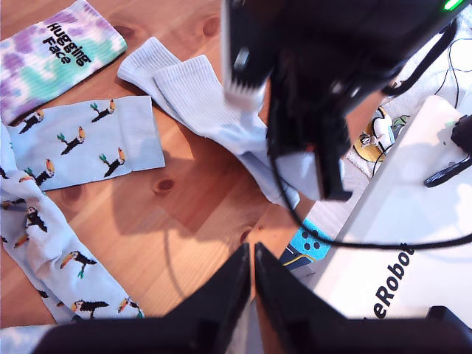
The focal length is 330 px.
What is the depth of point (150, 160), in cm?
33.1
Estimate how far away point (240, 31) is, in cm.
17.4
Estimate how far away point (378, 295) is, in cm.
35.5
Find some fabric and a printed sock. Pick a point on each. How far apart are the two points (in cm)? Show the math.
Fabric: at (54, 53), depth ~ 33.0 cm
Printed sock: at (74, 285), depth ~ 26.3 cm
Difference across the image ~ 21.5 cm
Depth difference = 33.0 - 26.3 = 6.7 cm
Total distance = sqrt(difference across the image**2 + depth difference**2) = sqrt(21.5**2 + 6.7**2) = 22.5 cm
